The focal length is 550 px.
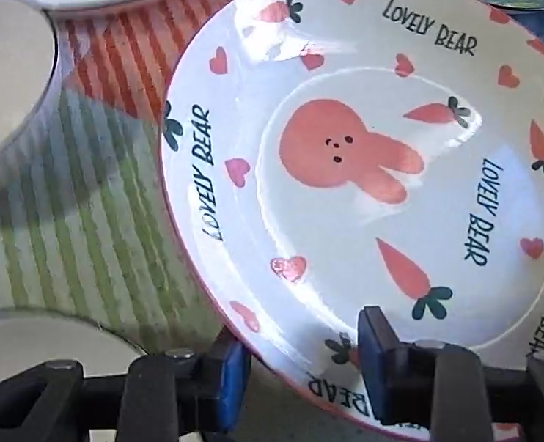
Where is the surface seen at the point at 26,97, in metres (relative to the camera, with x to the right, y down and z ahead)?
(-0.116, -0.057, 0.235)

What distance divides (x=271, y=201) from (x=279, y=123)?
0.105 feet

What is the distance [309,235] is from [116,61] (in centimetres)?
17.8

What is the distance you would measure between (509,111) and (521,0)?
0.553 ft

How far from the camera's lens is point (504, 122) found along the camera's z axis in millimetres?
221

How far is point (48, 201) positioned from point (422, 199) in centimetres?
17.5

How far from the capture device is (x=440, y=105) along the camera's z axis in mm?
222

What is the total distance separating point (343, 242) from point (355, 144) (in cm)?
4.2

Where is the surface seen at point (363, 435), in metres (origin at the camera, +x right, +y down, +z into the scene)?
(0.038, 0.092, 0.218)

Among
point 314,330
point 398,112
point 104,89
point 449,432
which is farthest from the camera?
point 104,89

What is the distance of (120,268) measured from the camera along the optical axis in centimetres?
24.2

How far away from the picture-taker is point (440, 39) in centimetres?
22.1

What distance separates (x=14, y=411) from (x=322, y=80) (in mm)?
170

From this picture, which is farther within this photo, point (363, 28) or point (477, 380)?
point (363, 28)

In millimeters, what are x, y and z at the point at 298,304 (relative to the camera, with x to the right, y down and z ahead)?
(8, 26, 170)

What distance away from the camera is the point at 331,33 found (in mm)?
215

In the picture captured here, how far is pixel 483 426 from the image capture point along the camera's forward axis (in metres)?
0.07

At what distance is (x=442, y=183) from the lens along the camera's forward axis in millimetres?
209

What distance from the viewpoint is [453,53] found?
222mm

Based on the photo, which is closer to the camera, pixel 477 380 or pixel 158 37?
pixel 477 380

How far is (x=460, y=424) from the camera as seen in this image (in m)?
0.07

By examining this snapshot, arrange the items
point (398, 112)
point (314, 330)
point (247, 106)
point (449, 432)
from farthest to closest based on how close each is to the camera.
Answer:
point (398, 112) > point (247, 106) > point (314, 330) > point (449, 432)

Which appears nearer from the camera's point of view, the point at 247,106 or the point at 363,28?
the point at 247,106
